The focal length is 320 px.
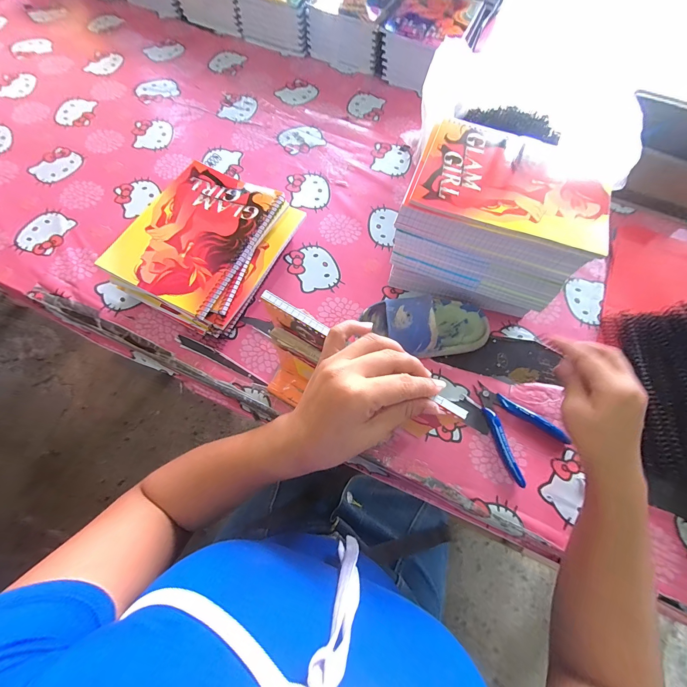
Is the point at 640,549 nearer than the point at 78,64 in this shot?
Yes

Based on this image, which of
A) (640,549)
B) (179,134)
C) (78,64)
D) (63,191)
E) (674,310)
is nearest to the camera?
(640,549)

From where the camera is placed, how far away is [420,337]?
1.282ft

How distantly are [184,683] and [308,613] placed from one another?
0.071m

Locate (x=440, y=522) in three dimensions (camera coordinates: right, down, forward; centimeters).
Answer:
(15.4, 28.5, 50.6)

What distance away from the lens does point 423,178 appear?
0.345m

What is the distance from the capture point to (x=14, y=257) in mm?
473

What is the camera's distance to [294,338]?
12.32 inches

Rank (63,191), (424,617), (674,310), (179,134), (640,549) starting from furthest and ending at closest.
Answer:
(179,134), (63,191), (674,310), (640,549), (424,617)

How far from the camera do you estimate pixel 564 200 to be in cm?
33.8

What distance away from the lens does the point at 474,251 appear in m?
0.361

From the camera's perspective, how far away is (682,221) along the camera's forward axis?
54.1 cm

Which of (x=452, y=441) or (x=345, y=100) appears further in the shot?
(x=345, y=100)

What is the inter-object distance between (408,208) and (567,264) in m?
0.176

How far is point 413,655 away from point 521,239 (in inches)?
14.15

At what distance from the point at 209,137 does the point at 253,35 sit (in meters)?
0.347

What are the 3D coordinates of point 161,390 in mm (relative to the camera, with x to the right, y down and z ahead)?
(-708, 185, 1240)

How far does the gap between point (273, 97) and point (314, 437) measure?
70.8 cm

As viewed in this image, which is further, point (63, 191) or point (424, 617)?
point (63, 191)

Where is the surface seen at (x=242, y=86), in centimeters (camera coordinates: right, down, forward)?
(-20.8, -53.0, 65.5)

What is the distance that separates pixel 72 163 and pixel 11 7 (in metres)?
0.586

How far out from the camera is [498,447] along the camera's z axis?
378 mm

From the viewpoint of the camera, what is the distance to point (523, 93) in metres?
0.519
